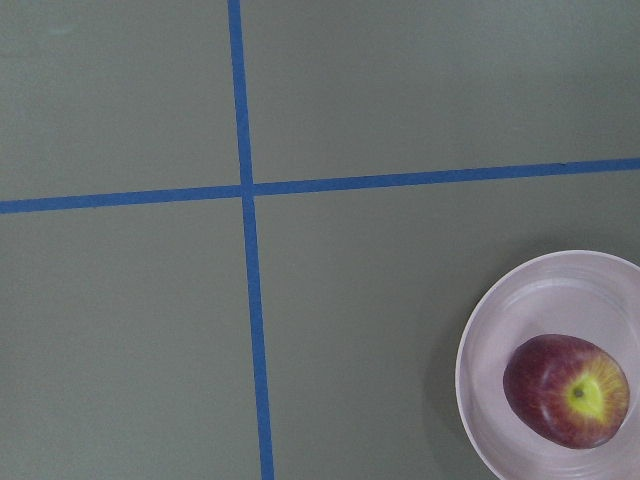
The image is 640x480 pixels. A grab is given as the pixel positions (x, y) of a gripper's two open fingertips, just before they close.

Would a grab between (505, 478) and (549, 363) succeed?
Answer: No

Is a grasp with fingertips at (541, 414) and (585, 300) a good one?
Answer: No

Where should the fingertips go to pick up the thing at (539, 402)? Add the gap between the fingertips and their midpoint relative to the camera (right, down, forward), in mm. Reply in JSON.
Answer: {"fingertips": [[536, 443], [585, 330]], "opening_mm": 90, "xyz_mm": [177, 106, 339]}

